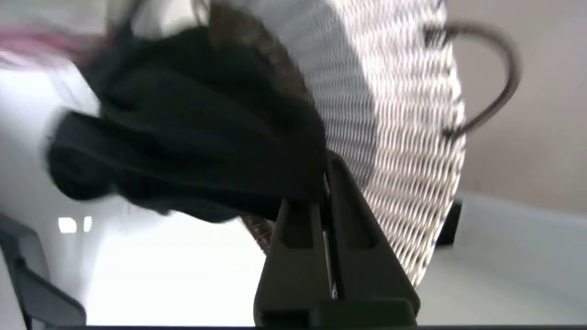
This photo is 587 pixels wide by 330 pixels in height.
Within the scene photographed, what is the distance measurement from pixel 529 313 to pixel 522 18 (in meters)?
0.895

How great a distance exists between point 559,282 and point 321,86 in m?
1.015

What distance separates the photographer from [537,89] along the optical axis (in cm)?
88.1

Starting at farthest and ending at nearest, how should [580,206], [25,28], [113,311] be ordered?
[580,206], [113,311], [25,28]

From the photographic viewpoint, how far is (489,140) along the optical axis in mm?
977

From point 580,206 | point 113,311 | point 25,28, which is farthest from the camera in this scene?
point 580,206

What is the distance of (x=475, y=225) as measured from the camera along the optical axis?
1138mm

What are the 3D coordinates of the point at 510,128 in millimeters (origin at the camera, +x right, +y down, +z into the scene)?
(698, -113, 934)

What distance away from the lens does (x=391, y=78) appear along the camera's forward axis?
43.9 cm

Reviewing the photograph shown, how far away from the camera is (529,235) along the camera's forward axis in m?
0.991

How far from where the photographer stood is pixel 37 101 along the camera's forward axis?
485mm

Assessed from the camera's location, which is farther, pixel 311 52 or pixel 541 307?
pixel 541 307

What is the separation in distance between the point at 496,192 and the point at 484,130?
20.9cm

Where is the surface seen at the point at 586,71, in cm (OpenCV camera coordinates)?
(81.1, -25.4, 80.6)

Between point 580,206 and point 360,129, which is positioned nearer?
point 360,129

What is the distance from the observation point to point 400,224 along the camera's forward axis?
45.3 cm

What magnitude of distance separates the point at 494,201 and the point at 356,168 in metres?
0.701

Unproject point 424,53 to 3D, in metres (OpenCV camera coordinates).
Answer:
(0.165, -0.138, 0.368)

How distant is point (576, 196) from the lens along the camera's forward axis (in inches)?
32.32

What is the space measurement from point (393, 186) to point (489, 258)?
0.900 metres

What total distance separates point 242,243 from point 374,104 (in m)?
0.470

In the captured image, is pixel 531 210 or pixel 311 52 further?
pixel 531 210

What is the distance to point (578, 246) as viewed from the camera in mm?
890
